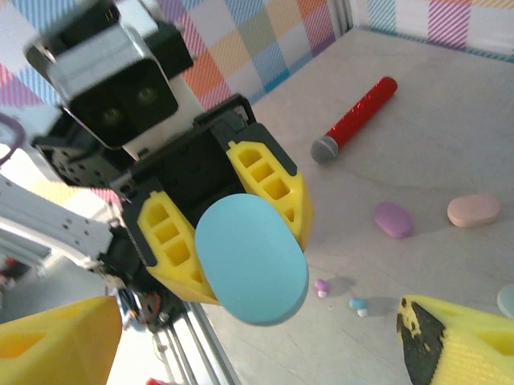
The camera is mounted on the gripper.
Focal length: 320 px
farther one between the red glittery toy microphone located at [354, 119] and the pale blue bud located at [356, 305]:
red glittery toy microphone
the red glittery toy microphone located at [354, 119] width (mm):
40
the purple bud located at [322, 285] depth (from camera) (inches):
17.9
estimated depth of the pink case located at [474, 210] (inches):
16.5
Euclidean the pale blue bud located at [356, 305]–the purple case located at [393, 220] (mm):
133
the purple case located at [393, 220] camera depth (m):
0.457
